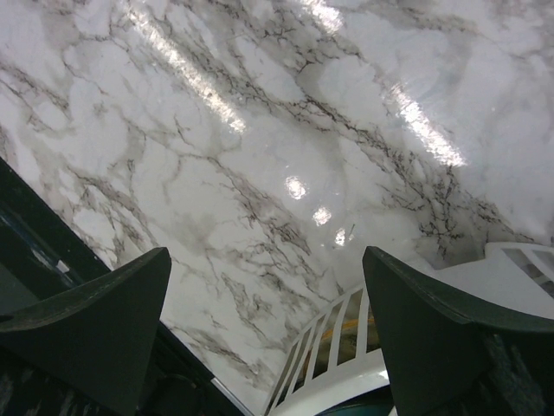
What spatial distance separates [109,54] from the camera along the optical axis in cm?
31.5

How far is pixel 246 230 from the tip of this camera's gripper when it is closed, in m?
0.20

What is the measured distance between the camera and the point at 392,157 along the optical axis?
0.29 metres

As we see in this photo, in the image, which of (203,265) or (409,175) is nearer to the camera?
(409,175)

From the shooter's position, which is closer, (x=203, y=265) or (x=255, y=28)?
(x=255, y=28)

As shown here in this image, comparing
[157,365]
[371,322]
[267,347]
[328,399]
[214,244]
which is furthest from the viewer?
[157,365]

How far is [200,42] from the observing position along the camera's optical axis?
293 mm

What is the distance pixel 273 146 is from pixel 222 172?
0.06 meters

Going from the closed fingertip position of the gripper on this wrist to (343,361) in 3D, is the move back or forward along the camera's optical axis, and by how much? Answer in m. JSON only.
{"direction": "forward", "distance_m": 0.065}

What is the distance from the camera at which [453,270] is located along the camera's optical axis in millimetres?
256

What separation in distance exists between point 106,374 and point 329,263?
0.852ft

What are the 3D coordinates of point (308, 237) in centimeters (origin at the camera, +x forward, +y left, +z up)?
(33.1, -2.8, -2.6)

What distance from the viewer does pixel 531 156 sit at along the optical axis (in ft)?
0.87

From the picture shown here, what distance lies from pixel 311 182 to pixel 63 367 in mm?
256

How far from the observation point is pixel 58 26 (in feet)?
1.04

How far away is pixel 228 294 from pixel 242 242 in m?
0.07

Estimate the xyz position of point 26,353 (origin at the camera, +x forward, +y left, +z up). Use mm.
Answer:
(66, 50, -28)

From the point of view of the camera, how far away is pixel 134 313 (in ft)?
0.37

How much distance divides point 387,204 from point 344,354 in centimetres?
14.0

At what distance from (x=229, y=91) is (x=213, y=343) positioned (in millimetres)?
286

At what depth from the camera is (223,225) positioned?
13.69 inches

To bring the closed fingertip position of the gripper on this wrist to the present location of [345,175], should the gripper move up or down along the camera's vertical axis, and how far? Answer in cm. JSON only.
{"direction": "up", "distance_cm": 5.0}

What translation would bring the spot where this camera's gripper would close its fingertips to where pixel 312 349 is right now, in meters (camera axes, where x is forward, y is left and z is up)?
(0.124, -0.032, -0.093)

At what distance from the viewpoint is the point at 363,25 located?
262 millimetres

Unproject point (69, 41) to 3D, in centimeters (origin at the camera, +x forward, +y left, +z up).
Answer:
(31.9, 19.9, 16.0)

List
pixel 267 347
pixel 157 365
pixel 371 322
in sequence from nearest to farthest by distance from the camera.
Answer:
1. pixel 371 322
2. pixel 267 347
3. pixel 157 365

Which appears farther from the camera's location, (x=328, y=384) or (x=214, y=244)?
(x=214, y=244)
